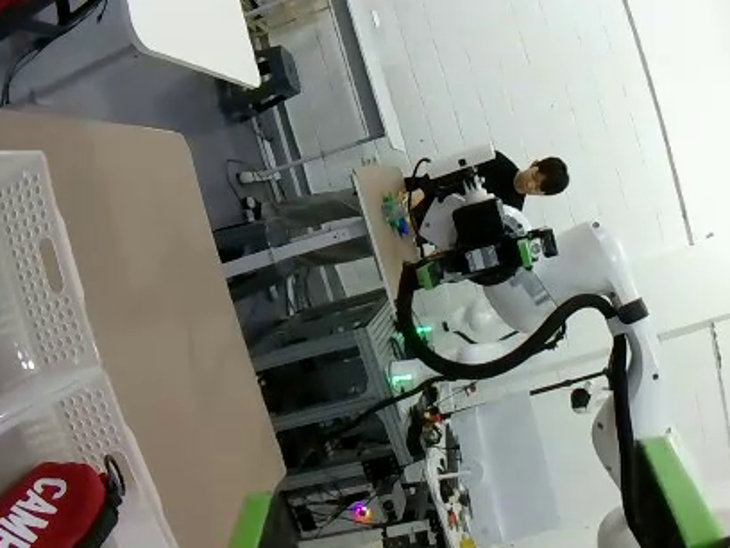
between point <437, 81> and point <29, 29> which is further from camera
Answer: I'd go with point <437, 81>.
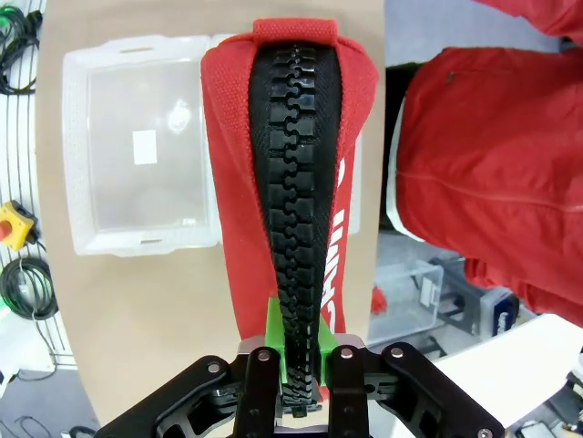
between point <25, 84> and point <70, 138> which is further from camera
Answer: I'd go with point <25, 84>.
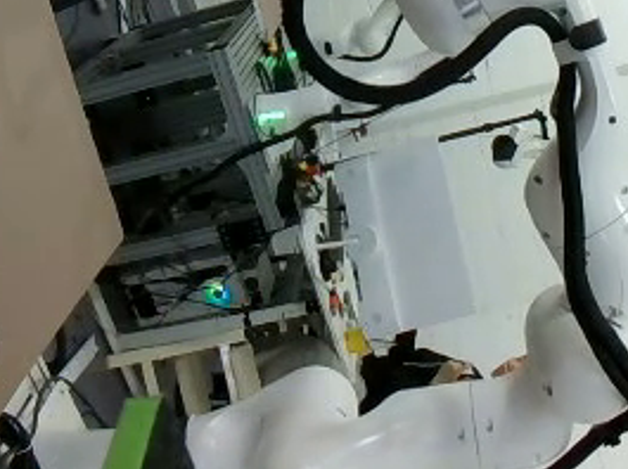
between point <69, 330> and point <72, 124> which is further from camera
Answer: I'd go with point <69, 330>.
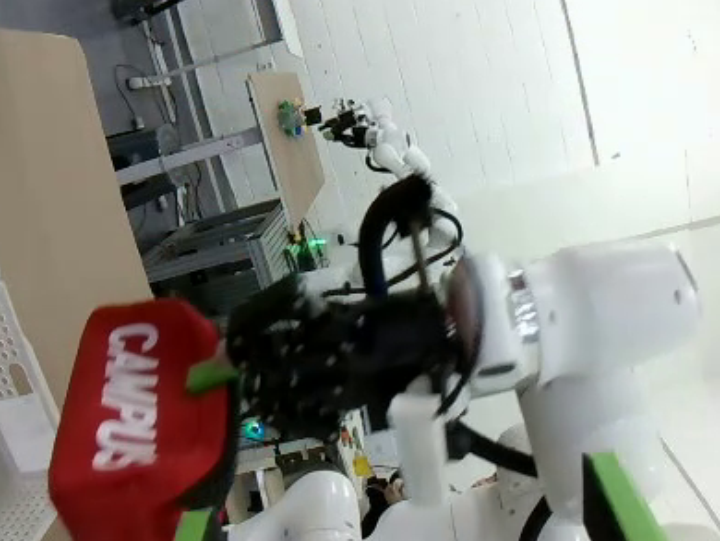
between point <671, 329> and point <619, 229> which is further from camera
Answer: I'd go with point <619, 229>.
